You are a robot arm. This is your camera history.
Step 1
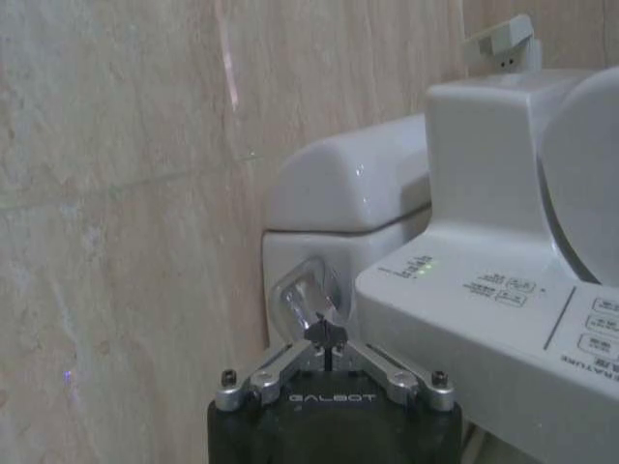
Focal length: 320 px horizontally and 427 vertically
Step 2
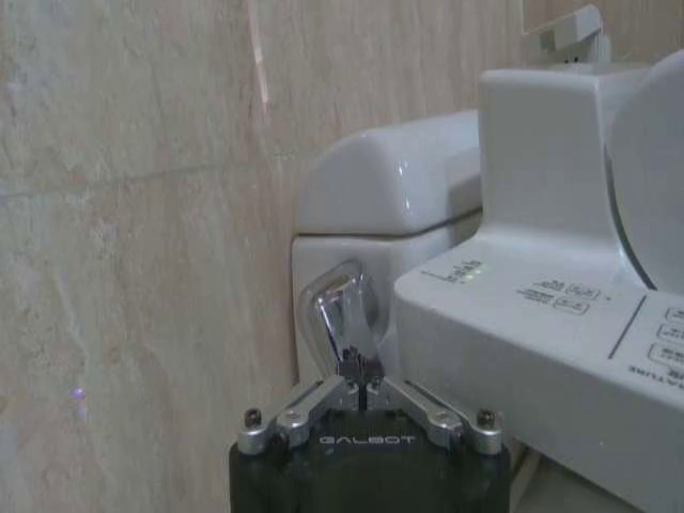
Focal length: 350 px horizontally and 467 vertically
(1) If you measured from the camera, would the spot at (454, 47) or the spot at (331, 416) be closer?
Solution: spot at (331, 416)
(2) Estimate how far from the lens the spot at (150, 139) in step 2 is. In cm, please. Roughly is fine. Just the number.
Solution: 26
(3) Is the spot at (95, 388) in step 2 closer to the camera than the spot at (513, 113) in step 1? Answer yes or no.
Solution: No.
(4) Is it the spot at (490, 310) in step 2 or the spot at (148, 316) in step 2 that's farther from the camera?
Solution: spot at (148, 316) in step 2
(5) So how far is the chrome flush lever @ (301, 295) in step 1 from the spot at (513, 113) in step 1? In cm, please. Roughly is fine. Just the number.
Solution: 15
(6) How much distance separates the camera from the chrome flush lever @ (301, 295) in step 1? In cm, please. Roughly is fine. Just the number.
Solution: 21
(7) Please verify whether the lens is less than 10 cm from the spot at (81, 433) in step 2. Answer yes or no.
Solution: No.
